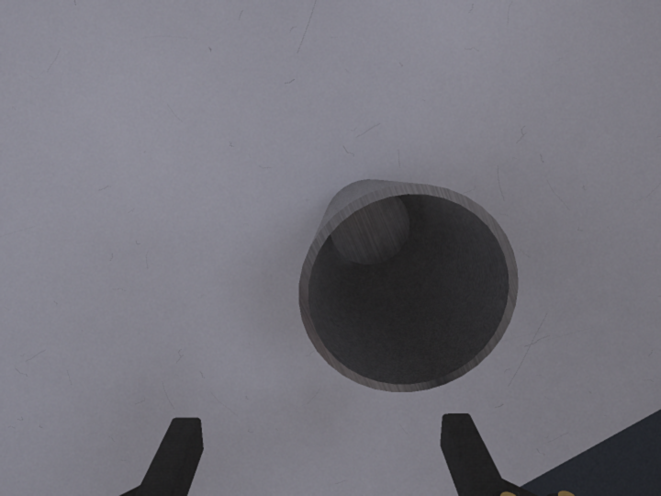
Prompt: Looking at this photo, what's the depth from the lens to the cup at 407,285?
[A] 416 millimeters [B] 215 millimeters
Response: B

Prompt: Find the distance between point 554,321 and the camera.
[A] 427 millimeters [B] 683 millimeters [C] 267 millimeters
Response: C

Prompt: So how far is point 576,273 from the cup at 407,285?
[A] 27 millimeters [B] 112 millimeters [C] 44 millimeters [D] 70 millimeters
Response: B

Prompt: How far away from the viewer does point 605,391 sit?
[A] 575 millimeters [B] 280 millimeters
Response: B

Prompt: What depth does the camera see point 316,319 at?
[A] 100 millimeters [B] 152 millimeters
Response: B

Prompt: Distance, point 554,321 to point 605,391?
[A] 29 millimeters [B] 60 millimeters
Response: B

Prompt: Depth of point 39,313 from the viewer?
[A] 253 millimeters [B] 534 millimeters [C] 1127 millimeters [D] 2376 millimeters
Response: A

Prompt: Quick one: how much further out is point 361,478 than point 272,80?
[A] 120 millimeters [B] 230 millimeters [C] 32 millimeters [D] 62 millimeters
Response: D

